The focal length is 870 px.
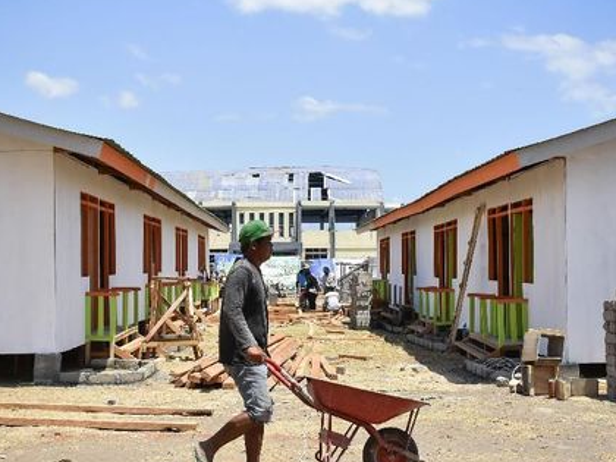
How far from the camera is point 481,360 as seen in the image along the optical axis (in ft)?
41.9

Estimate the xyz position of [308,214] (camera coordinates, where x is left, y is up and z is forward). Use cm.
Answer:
(-4, 93, 5019)

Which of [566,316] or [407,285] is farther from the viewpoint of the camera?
[407,285]

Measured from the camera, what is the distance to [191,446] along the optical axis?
7334mm

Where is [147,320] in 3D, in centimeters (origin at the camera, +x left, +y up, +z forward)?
(307, -171, 1654)

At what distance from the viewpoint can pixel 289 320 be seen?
24.3 metres

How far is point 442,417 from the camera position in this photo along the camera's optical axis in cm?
885

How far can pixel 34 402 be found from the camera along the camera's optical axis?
30.6 feet

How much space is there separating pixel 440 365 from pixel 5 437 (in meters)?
7.67

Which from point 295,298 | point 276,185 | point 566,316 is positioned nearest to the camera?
point 566,316

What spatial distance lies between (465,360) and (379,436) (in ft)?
27.8

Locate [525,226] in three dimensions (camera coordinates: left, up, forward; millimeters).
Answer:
(-3250, 66, 12969)

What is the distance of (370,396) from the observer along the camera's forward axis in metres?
5.66

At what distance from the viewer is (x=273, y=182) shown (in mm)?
49904

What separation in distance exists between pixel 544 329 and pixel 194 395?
14.8 ft

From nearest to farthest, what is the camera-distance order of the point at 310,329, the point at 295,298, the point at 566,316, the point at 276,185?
the point at 566,316 → the point at 310,329 → the point at 295,298 → the point at 276,185

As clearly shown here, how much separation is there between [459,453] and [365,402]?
1.79 metres

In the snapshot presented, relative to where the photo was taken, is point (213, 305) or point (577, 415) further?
point (213, 305)

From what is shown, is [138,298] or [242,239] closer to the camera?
[242,239]

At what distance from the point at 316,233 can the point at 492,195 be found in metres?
34.2

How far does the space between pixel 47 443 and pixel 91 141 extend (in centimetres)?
416

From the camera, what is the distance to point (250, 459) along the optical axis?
235 inches

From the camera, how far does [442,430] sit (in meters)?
8.15
